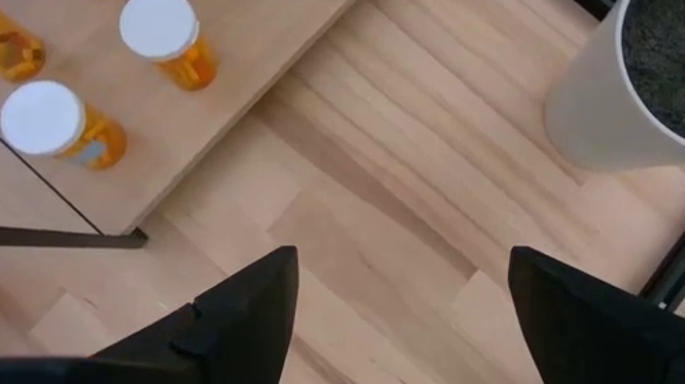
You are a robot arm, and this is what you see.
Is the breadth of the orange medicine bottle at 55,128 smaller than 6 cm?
yes

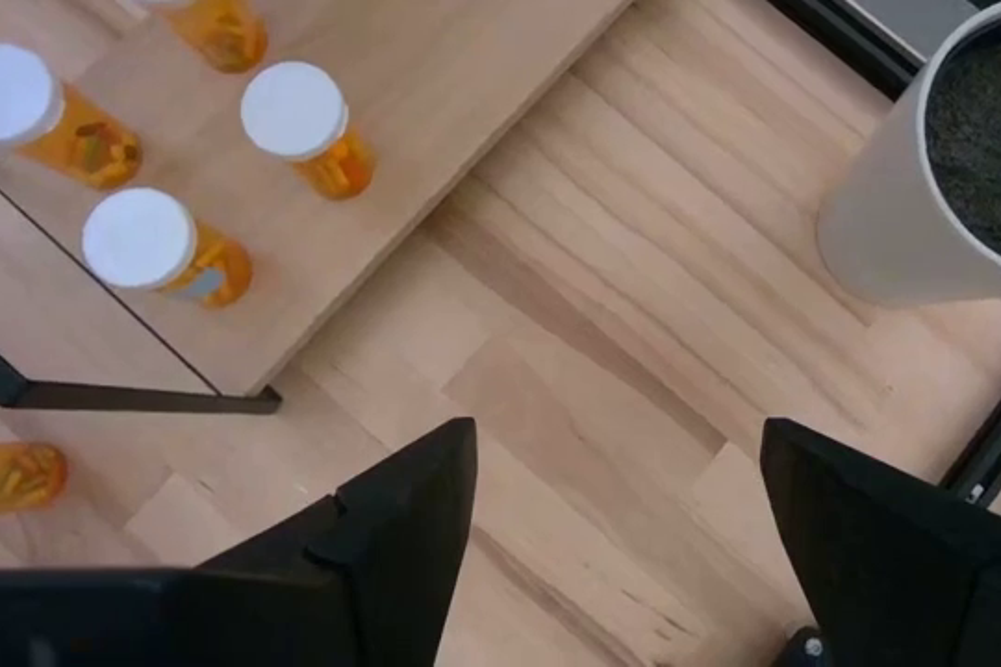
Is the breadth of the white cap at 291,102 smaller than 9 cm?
yes

